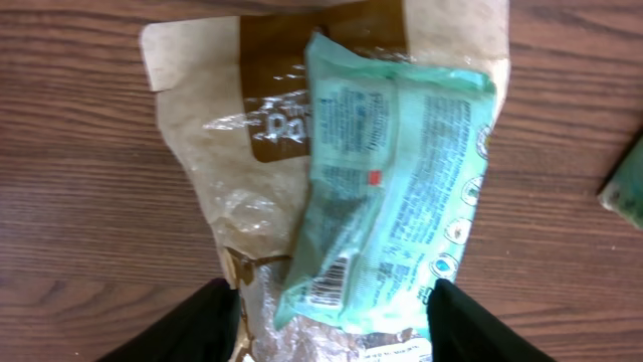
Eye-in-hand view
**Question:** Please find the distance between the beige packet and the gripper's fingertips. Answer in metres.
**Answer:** 0.103 m

